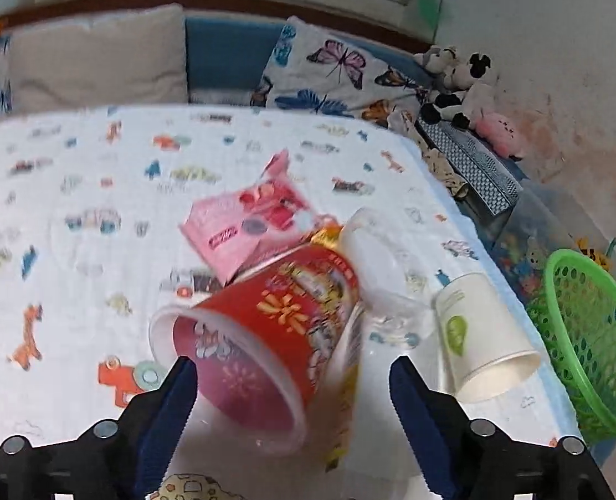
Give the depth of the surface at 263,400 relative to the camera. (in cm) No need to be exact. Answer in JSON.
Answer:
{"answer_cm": 18}
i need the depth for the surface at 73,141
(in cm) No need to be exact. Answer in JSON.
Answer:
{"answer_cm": 33}
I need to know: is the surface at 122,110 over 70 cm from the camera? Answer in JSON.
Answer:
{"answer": false}
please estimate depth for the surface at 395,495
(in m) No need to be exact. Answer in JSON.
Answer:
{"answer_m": 0.16}
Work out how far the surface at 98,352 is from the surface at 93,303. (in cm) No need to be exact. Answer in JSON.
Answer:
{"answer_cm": 4}
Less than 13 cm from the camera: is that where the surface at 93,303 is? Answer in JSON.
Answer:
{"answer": false}
